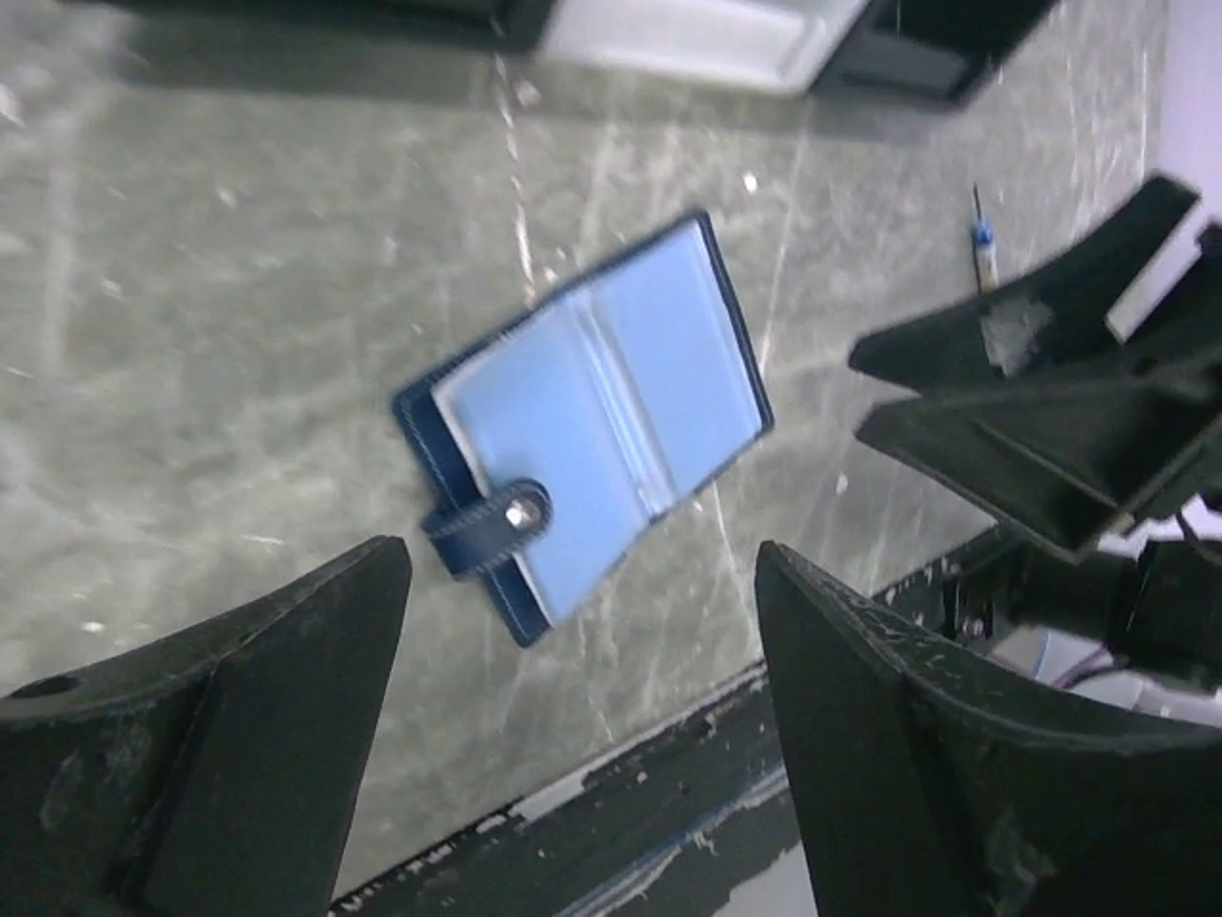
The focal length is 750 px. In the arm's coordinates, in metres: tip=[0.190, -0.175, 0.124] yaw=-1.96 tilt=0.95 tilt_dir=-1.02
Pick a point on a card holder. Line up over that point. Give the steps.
Card holder: pixel (569, 428)
Going straight down, the gripper lands at: (386, 480)
Offset right in the image ≈ 0.064 m
Offset up in the image ≈ 0.013 m
Image right, in the arm's axes = (cos(yaw), sin(yaw)) = (cos(-1.96), sin(-1.96)) = (-0.379, -0.925)
Image up, in the arm's axes = (-sin(yaw), cos(yaw)) = (0.925, -0.379)
Move = offset right * image right + offset up * image up = 0.064 * (-0.379, -0.925) + 0.013 * (0.925, -0.379) = (-0.012, -0.064) m
Goal = tip + move = (0.190, -0.175) + (-0.012, -0.064) = (0.178, -0.239) m
Distance to move = sqrt((-0.012)^2 + (-0.064)^2) = 0.065 m
Lined up to begin with (within 0.02 m)? 0.065 >= 0.02, so no
